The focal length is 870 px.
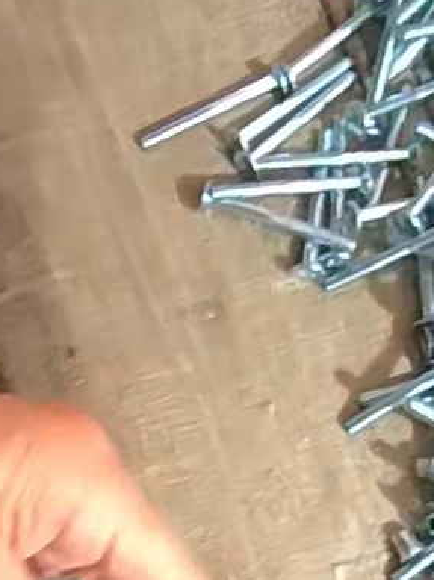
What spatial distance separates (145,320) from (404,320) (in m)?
0.091

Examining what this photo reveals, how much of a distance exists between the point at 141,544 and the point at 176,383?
3.49 inches

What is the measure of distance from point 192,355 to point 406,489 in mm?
85

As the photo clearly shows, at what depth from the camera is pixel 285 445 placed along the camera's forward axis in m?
0.293

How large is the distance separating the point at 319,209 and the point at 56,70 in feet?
0.360

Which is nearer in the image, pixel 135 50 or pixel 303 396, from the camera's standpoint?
pixel 303 396

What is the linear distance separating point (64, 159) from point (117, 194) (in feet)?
0.075

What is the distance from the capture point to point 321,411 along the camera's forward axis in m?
0.299

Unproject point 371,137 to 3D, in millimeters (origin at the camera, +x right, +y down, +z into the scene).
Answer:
(54, -53, 326)

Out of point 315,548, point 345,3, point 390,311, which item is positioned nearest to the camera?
point 315,548

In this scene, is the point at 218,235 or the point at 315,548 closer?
the point at 315,548

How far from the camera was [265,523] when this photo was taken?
0.928 ft

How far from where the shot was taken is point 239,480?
28.6 cm

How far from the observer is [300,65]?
1.086 ft

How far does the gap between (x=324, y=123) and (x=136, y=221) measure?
7.7cm

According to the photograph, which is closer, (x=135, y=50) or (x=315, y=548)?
(x=315, y=548)

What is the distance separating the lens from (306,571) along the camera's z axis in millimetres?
279

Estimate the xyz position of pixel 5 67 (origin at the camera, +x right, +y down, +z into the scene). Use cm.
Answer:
(-7.9, -8.2, 33.0)

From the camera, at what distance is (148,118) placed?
0.326 meters

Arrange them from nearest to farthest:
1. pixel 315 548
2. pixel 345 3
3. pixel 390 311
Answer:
pixel 315 548 < pixel 390 311 < pixel 345 3

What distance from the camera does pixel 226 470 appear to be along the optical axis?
28.6 centimetres

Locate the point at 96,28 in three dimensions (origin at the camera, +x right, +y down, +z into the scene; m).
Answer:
(-0.046, -0.097, 0.338)

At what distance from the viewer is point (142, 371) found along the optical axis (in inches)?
11.50
